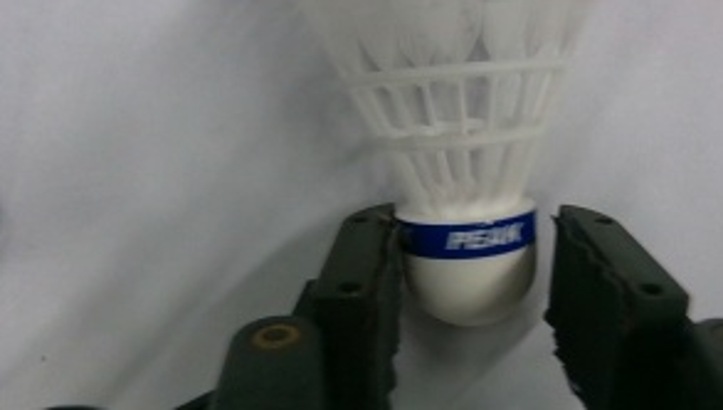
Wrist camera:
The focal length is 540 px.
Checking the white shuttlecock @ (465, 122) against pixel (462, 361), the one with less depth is the white shuttlecock @ (465, 122).
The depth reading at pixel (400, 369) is 114 millimeters.
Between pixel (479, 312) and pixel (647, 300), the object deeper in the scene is pixel (479, 312).
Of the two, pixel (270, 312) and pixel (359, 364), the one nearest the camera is pixel (359, 364).
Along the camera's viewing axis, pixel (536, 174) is 114 millimeters out.
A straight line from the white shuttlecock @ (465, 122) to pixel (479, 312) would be 31 millimeters long.
